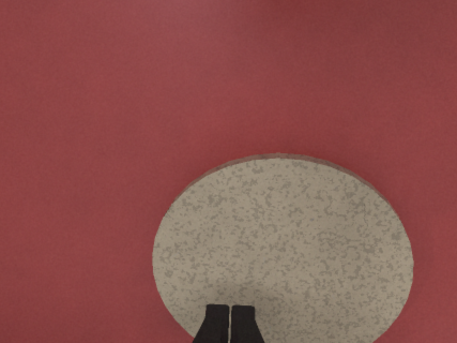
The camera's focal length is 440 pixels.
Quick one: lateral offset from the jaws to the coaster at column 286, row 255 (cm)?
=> right 1.8
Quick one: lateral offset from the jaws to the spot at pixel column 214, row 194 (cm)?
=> left 0.5
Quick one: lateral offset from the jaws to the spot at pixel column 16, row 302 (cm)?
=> left 8.4
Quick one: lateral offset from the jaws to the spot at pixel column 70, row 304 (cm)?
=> left 6.2
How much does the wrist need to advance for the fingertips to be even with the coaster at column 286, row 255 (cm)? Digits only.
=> 1.3
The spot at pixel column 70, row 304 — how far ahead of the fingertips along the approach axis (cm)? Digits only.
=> 1.9
